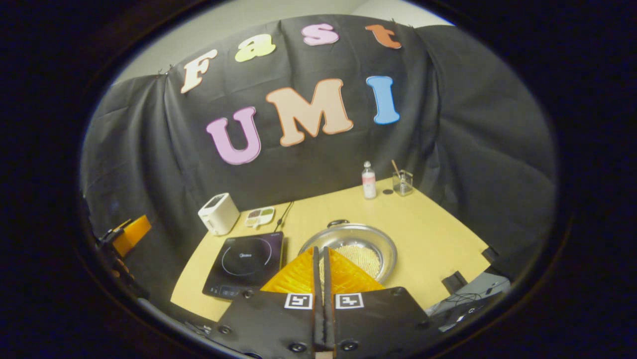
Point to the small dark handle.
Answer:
(338, 222)

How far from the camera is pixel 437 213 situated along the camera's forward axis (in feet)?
1.671

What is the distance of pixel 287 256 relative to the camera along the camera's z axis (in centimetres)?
50.1

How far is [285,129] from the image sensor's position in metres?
0.684

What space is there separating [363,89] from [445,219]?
0.754m

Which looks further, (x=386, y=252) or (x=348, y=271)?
(x=386, y=252)

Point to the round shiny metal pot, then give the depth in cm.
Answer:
(350,249), 47.0 cm

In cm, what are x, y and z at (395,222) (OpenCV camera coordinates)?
(29.5, 16.8, 54.9)

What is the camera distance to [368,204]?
0.713 meters

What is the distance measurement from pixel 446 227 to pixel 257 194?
878 mm

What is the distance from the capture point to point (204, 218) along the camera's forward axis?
59.3 cm

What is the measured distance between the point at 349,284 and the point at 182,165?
93.8 cm

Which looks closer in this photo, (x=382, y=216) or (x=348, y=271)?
(x=348, y=271)

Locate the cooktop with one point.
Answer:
(246, 264)

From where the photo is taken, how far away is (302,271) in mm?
97

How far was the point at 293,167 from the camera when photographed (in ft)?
2.539

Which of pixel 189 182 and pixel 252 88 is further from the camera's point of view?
pixel 189 182

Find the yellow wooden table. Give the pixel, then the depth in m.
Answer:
(438, 234), 0.411 m

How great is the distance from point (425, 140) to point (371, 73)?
0.537m

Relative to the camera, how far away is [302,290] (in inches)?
2.93

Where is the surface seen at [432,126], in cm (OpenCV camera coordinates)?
(68.0, -38.7, 71.6)
